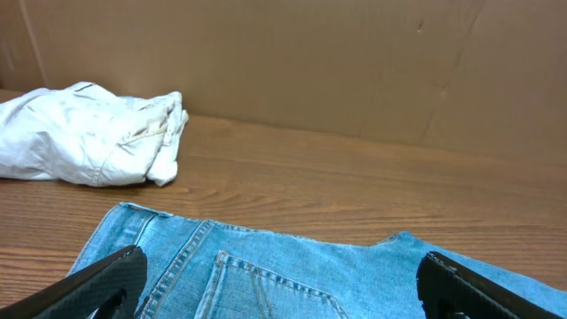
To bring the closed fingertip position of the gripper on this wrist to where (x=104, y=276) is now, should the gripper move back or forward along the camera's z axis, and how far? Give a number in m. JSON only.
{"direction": "back", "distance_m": 0.022}

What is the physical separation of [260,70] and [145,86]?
233mm

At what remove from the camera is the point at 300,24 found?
1.696 feet

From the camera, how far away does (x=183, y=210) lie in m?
0.352

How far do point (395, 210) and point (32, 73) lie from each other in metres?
0.714

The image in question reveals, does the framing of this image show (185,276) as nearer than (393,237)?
Yes

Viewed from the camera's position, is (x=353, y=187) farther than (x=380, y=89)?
No

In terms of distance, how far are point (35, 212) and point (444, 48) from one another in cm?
67.8

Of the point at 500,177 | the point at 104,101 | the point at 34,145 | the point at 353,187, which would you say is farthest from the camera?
the point at 500,177

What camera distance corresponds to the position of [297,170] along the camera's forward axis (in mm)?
478

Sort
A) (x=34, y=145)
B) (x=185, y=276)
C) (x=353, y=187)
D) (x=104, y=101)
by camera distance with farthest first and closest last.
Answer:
(x=104, y=101)
(x=353, y=187)
(x=34, y=145)
(x=185, y=276)

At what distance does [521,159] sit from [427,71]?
0.353 meters

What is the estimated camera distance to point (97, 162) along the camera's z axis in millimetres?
342

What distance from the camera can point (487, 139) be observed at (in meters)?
0.654

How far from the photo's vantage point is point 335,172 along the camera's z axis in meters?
0.492

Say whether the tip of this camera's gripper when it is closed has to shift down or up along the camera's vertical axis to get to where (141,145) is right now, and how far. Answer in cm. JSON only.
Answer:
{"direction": "up", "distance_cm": 5.4}

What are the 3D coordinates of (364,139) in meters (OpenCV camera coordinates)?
(0.174, -0.046, 0.634)

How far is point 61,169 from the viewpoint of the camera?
348mm

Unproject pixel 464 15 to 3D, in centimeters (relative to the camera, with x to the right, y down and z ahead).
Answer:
(32.4, -26.3, 51.6)

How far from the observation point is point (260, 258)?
11.49 inches

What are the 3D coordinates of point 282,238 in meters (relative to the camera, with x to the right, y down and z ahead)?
(-0.004, 0.087, 0.320)

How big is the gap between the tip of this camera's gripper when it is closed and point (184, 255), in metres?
0.219

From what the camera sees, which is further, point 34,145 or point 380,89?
point 380,89

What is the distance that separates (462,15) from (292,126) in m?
0.374

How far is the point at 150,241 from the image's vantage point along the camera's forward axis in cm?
29.2

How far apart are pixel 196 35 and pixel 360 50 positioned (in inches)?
12.06

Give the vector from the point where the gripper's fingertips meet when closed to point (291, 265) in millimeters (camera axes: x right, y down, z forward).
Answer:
(7, 72, 196)
